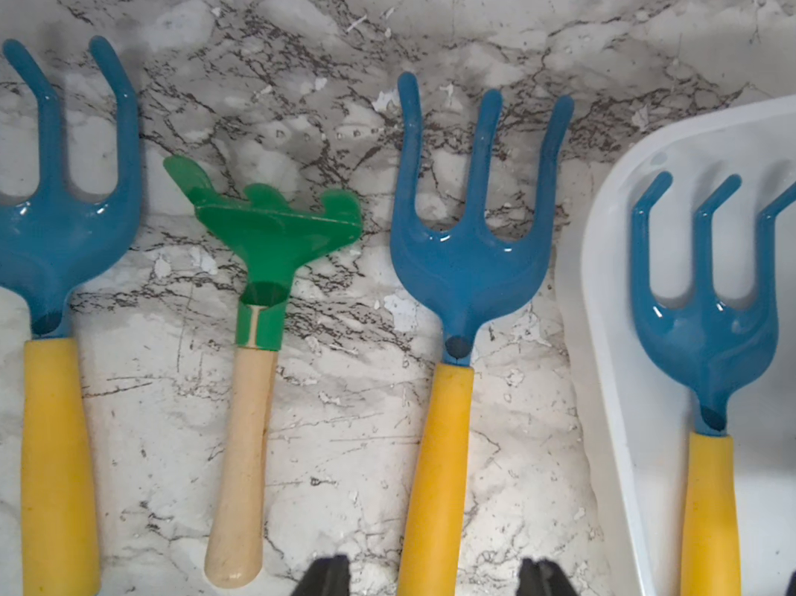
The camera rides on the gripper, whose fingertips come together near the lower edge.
In the pointing direction, the distance still to close between the jaws and the blue fork near (40, 243) is 13.3 centimeters.
With respect to the gripper tips, the lateral displacement of the blue fork near (40, 243) is 16.2 centimeters left.
To face the blue fork near (40, 243) head-on, the arm should shift in its camera frame up.
